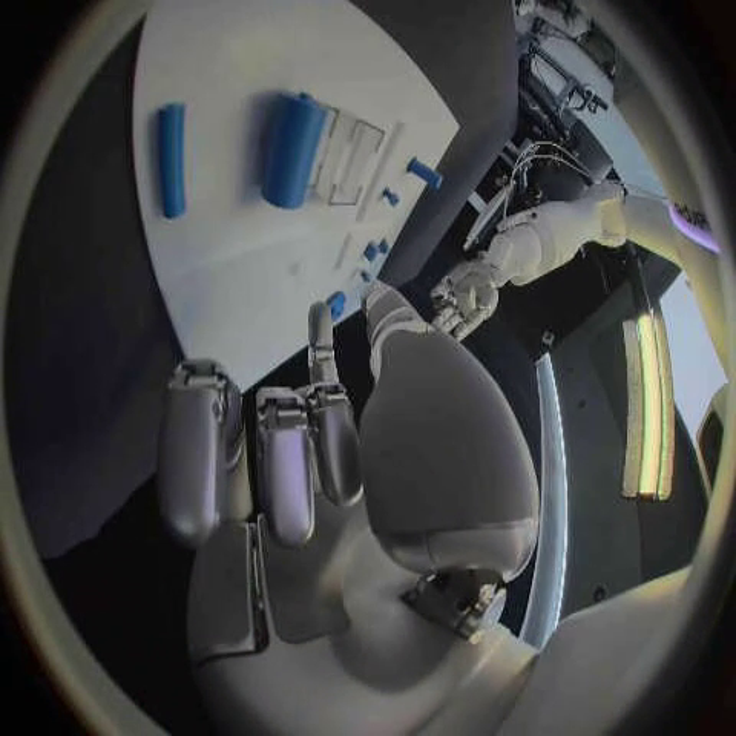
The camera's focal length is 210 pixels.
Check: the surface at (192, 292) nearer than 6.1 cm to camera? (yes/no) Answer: No.
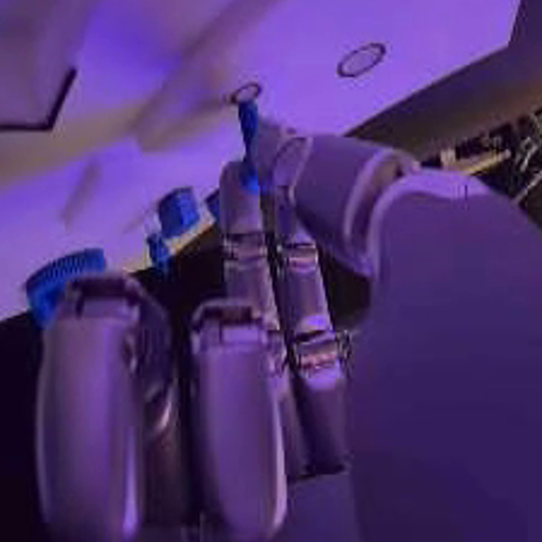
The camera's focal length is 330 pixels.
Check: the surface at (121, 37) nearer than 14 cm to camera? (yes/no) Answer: Yes.
